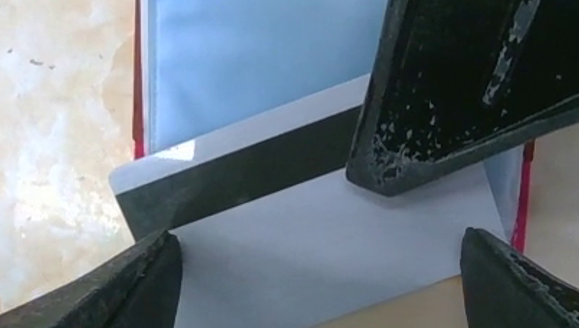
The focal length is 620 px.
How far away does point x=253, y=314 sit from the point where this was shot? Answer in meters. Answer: 0.158 m
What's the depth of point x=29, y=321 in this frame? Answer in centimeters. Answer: 9.4 cm
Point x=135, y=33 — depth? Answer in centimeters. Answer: 16.4 cm
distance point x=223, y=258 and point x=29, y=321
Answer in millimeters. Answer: 65 mm
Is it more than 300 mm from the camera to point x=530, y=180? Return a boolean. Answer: false
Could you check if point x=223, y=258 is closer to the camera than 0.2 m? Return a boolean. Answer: true
